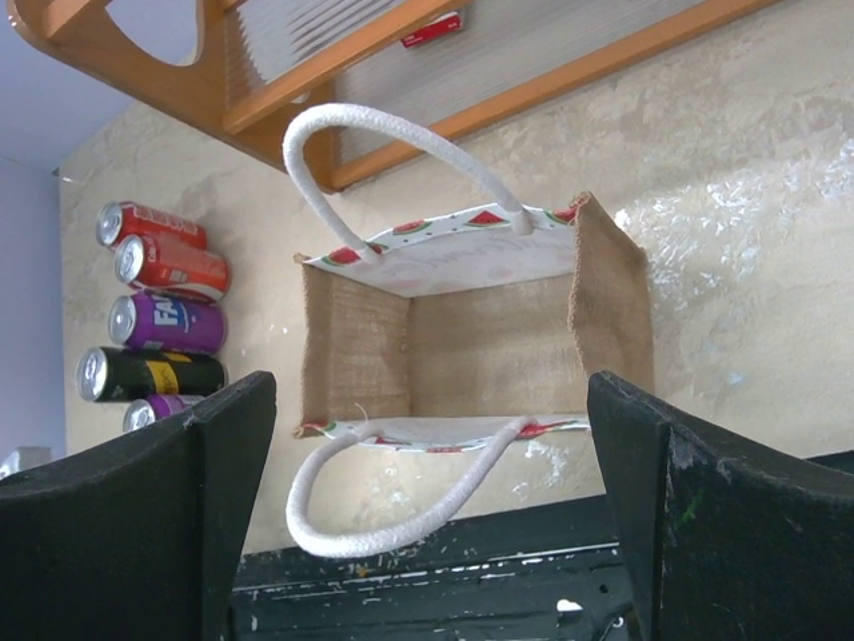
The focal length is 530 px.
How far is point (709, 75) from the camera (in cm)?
40.2
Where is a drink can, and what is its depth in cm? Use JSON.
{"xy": [158, 263], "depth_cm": 56.6}
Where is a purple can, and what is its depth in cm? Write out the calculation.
Position in the image: (147, 321)
Opposite edges: (165, 350), (169, 298)
Apparent span = sqrt((169 - 165)^2 + (350 - 298)^2) = 52 px
True span ≈ 5.8 cm
Distance from the camera = focal length * true span / apparent span = 530 * 5.8 / 52 = 59.1 cm
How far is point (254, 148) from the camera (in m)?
0.47
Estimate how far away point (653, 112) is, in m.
0.42
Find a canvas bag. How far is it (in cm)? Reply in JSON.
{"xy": [443, 347], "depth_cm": 48.7}
